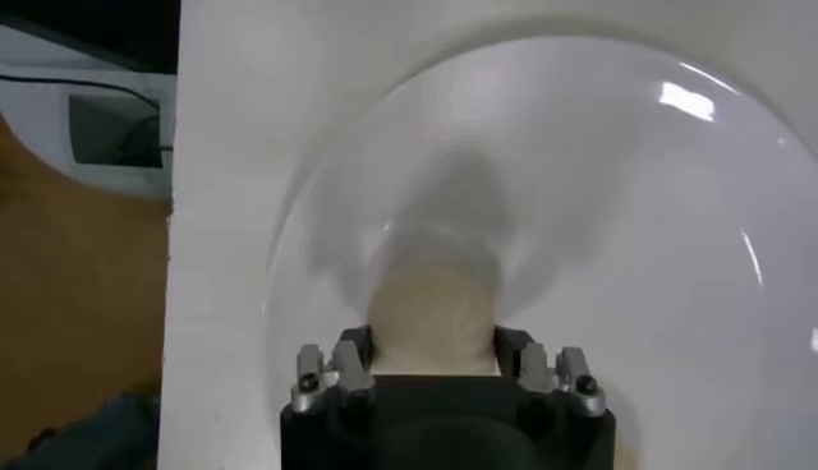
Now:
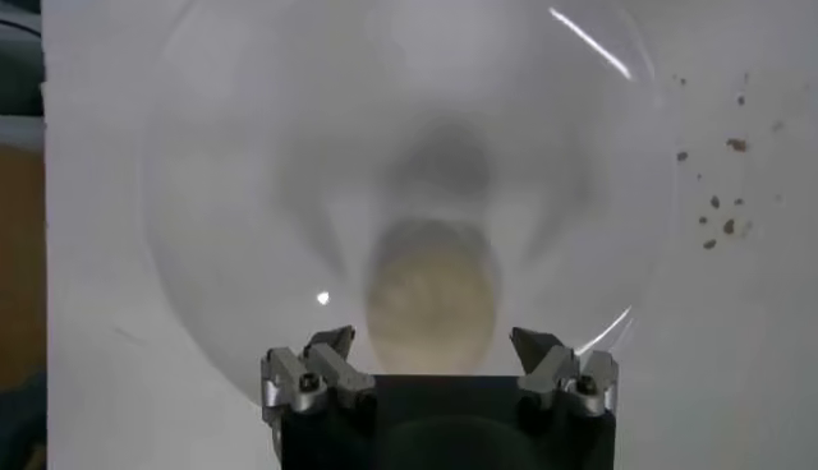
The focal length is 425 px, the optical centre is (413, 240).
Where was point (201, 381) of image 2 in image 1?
out of view
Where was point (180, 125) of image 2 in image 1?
[305, 269]
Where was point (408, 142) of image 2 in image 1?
[544, 286]
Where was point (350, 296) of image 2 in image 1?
hidden
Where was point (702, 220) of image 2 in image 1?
out of view
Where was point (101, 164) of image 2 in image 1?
[219, 297]
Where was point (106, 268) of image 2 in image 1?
[218, 405]
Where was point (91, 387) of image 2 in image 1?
out of view
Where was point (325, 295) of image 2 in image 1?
hidden
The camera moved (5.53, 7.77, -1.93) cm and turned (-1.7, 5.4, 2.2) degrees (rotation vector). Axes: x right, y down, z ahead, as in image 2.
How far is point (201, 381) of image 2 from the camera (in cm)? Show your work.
In image 1: out of view, so can't triangulate
Depth ≈ 27.0 cm
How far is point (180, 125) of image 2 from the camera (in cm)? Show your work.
In image 1: (305, 269)
Lens distortion: small
Without the rotation = (305, 269) rotated by (1.7, -5.4, -2.2) degrees = (262, 262)
Disparity in y = 262 − 125 = 137 px
Pixels from centre = 262 − 240 = 22 px
Depth = (focal length × move down − pixels from centre × move ahead) ÷ disparity = (425 × 7.77 − 22 × (-1.93)) ÷ 137 = (3302.25 − (-42.46)) ÷ 137 = 3344.71 ÷ 137 = 24.4 cm
